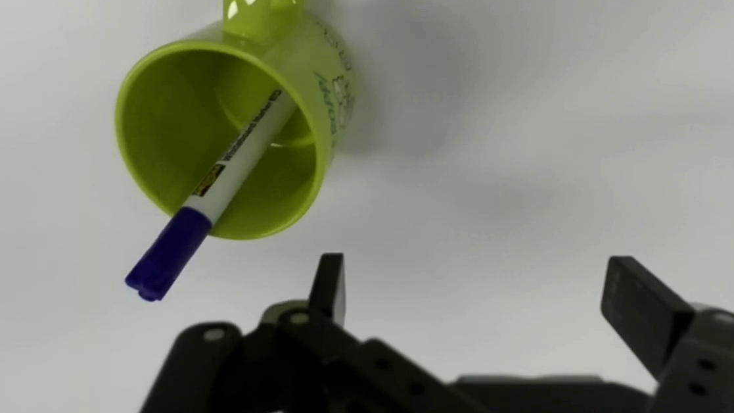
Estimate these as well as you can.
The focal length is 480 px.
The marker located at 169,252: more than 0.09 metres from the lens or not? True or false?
True.
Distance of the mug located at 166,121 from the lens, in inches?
The camera is 8.9 inches from the mug located at 166,121.
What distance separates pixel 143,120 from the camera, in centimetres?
Maybe 20.9 centimetres.
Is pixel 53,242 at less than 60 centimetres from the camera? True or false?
True.
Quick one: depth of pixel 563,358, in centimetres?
Close to 36.5 centimetres.
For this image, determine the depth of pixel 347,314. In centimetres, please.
36.9 centimetres from the camera.
